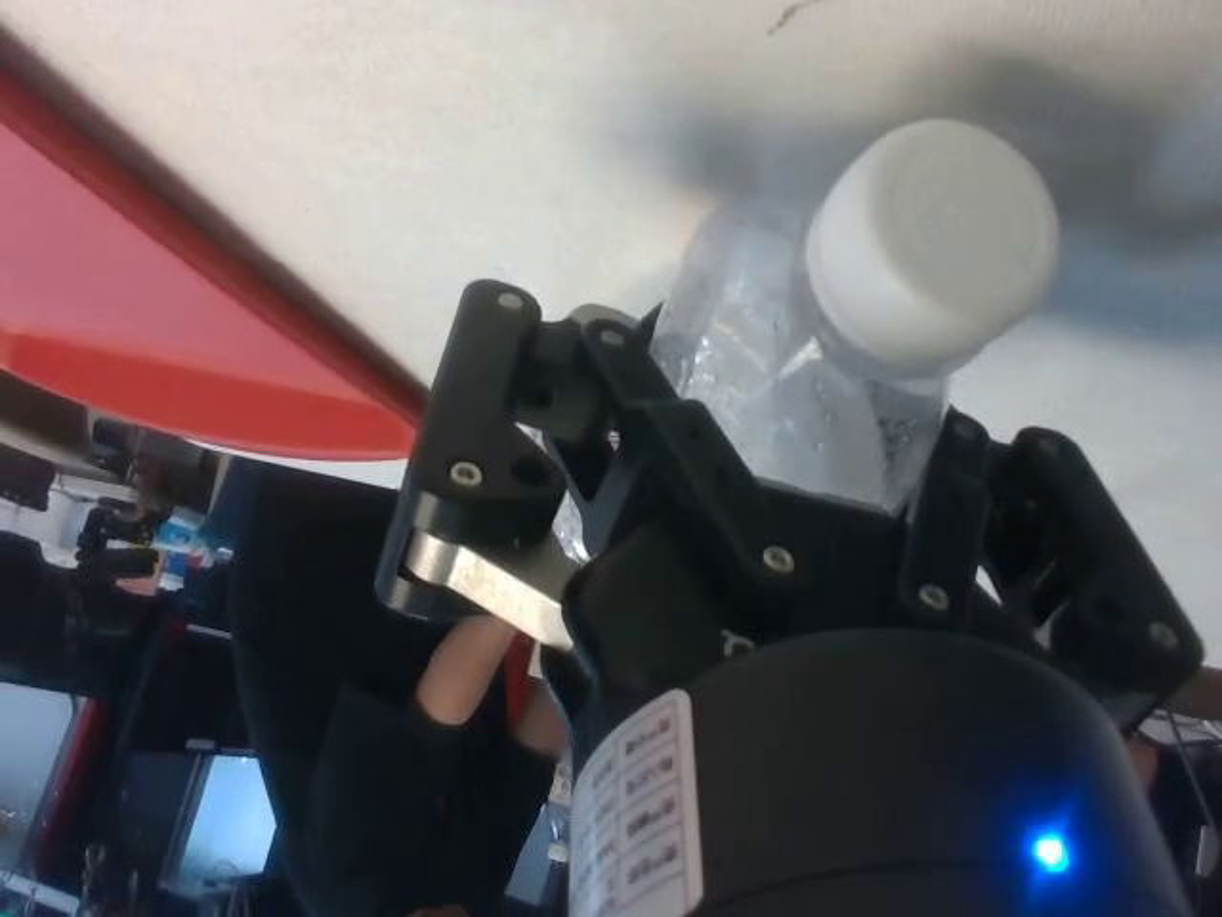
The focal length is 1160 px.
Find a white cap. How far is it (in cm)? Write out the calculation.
Pixel: (930, 243)
Opposite edges: (827, 320), (1033, 168)
Size in the image = sqrt((1033 - 827)**2 + (320 - 168)**2) = 256 px
Physical size ~ 3.5 cm
Depth = focal length * physical size / size in the image = 1160 * 3.5 / 256 = 15.9 cm
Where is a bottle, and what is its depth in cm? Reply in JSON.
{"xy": [821, 333], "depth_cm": 19.5}
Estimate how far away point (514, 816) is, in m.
1.800
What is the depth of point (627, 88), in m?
0.210
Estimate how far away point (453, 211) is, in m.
0.285
